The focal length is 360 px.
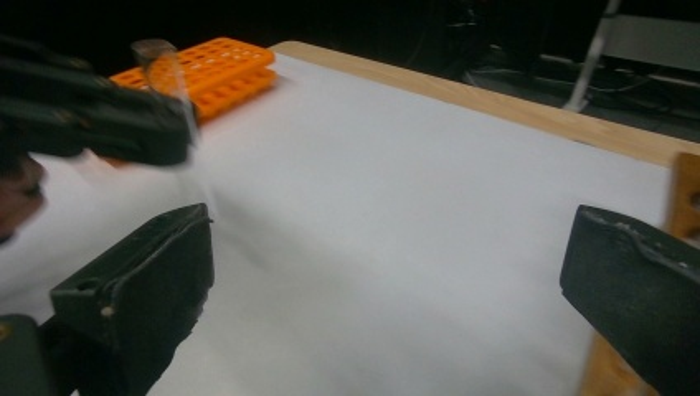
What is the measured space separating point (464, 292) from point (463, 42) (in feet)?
5.868

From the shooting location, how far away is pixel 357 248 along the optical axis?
0.912 feet

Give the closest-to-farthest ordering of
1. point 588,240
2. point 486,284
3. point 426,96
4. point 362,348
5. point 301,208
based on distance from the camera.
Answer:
point 588,240
point 362,348
point 486,284
point 301,208
point 426,96

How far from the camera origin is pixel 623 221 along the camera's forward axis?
0.072 meters

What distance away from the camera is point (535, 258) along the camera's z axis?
26.0 centimetres

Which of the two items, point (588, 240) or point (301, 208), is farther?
point (301, 208)

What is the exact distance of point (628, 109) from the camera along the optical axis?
5.038 feet

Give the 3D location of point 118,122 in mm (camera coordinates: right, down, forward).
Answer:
(-97, -31, 149)

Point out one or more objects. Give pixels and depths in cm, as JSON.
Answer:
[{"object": "tube", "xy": [169, 75], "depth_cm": 15.1}]

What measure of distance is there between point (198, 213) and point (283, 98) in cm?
42.1

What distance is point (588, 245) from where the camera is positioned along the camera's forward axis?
7.7cm

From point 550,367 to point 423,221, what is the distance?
5.14 inches

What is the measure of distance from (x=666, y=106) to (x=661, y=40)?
40.6 cm

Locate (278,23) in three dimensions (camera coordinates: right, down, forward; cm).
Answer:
(-26.8, -65.5, 134.7)

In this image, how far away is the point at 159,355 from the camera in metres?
0.066

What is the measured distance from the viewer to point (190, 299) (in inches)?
3.00

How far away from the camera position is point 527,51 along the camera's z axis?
1601 mm

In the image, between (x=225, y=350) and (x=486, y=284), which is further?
(x=486, y=284)
